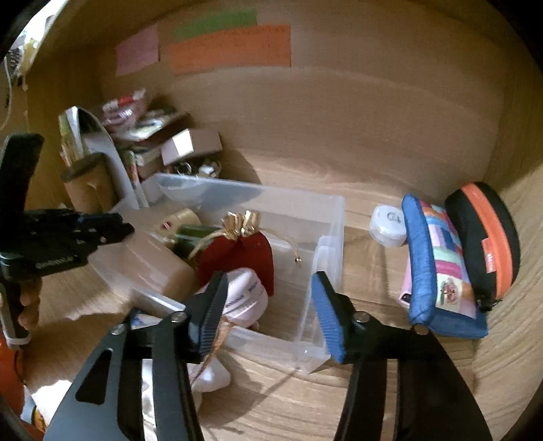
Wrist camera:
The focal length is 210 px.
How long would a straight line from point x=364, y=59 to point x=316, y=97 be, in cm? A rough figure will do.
9 centimetres
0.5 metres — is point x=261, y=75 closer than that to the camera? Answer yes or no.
yes
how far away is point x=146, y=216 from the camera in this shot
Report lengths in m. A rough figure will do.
0.26 metres
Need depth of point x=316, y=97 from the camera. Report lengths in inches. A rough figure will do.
9 inches
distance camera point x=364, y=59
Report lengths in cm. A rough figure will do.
18 centimetres
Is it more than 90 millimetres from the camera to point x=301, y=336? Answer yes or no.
yes
